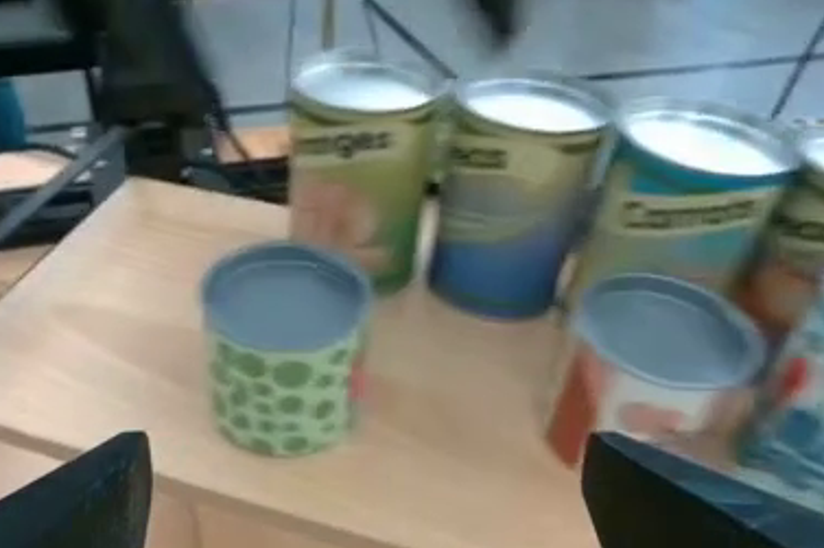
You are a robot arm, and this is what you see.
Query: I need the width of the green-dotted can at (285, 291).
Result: Width-wise, the green-dotted can at (285, 291) comes in at 5.4 centimetres.
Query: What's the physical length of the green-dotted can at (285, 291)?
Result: The real-world length of the green-dotted can at (285, 291) comes to approximately 8.1 centimetres.
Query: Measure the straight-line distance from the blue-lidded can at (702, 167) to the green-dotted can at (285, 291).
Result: The blue-lidded can at (702, 167) and the green-dotted can at (285, 291) are 15.8 centimetres apart.
